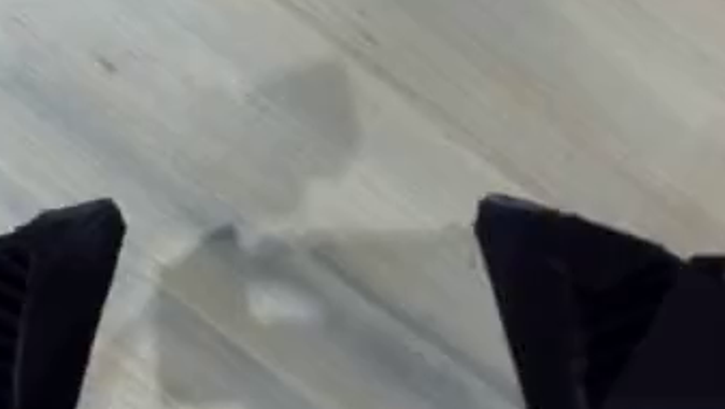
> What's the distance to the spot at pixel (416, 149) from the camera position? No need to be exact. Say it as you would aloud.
thirty-nine centimetres
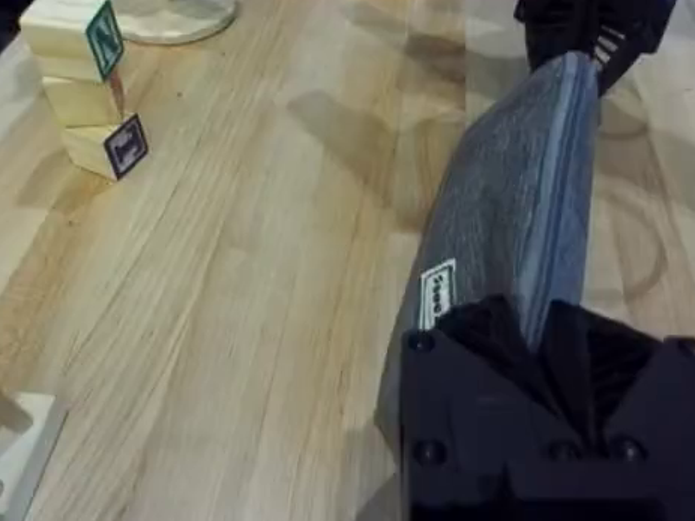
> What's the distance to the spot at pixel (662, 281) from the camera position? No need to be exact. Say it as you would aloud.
thirty centimetres
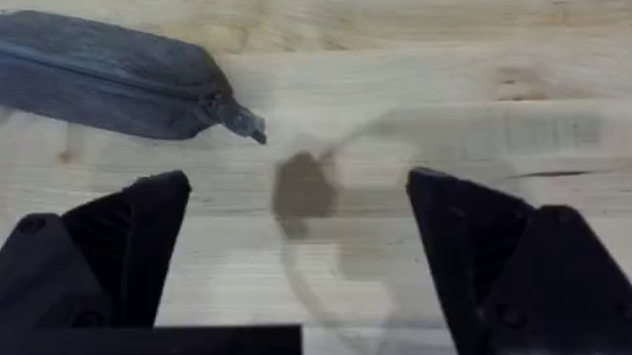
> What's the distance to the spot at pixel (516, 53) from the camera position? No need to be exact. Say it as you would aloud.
thirty-eight centimetres
